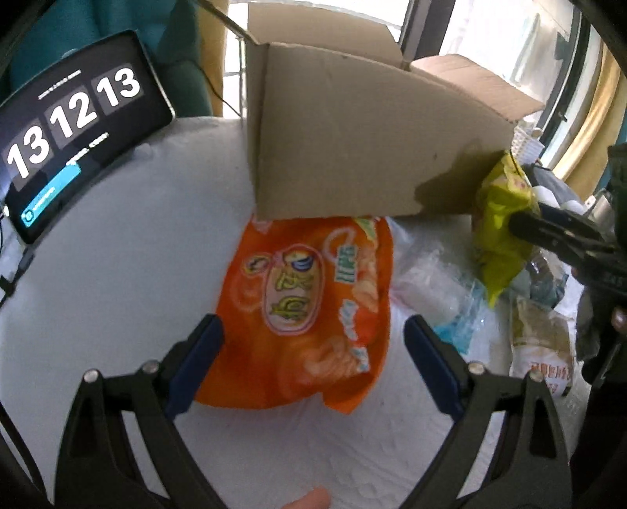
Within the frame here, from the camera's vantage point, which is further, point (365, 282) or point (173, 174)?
point (173, 174)

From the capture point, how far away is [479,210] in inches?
6.23

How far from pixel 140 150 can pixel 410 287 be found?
0.309 m

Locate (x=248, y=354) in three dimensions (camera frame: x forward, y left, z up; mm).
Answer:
(108, 31, -50)

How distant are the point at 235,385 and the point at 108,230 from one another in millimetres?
167

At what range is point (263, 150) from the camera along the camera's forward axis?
0.373 feet

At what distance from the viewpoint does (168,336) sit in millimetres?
117

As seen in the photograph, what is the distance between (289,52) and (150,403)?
152 mm

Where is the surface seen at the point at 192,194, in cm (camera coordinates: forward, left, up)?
(18.8, 10.5, 5.0)

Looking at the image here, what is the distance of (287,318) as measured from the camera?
0.378 feet

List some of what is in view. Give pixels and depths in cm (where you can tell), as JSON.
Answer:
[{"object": "beige packet", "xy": [545, 345]}, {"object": "held bag", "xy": [502, 219], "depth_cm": 13.0}, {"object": "orange snack bag", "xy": [310, 305], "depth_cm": 11.7}, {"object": "open cardboard box", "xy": [353, 157], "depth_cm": 13.1}, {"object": "clock", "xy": [75, 137]}]

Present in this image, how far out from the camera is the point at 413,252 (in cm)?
17.8

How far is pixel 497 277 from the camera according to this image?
14.9 centimetres

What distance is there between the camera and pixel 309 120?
0.111m

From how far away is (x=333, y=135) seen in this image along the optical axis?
12.0 centimetres

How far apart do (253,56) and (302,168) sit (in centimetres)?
7.3

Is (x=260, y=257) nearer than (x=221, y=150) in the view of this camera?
Yes

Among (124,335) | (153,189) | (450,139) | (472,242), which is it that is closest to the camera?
(124,335)
